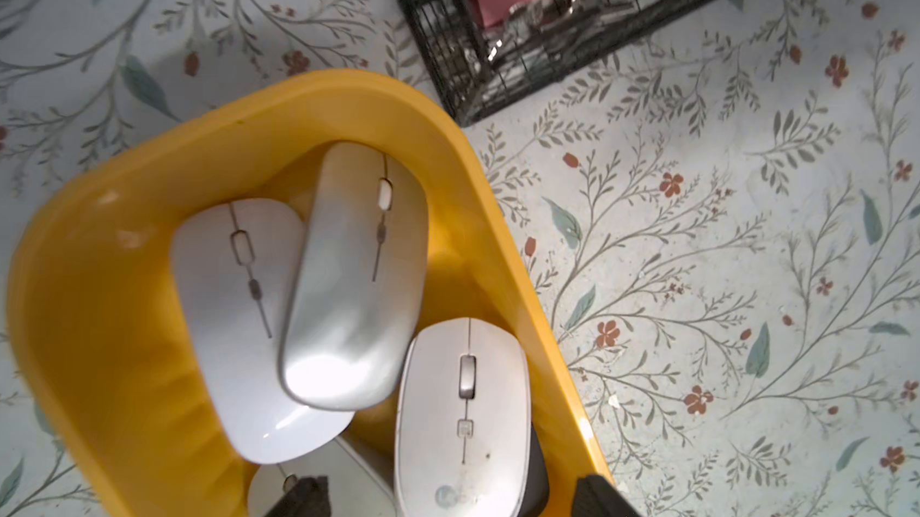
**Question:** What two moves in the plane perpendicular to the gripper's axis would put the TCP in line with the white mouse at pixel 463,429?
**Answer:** Aligning the claw with the white mouse at pixel 463,429 in the end effector's frame takes 8 millimeters right and 29 millimeters down.

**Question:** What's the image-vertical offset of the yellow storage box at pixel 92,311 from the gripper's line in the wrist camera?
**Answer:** To bring the jaws onto the yellow storage box at pixel 92,311 vertically in the wrist view, the gripper should travel 17 millimeters up.

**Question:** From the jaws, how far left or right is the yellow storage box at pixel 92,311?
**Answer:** The left/right displacement of the yellow storage box at pixel 92,311 relative to the tool tip is 135 millimeters left.

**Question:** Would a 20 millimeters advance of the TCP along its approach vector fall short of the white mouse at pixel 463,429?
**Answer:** yes

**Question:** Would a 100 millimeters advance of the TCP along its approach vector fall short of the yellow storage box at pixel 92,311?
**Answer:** no

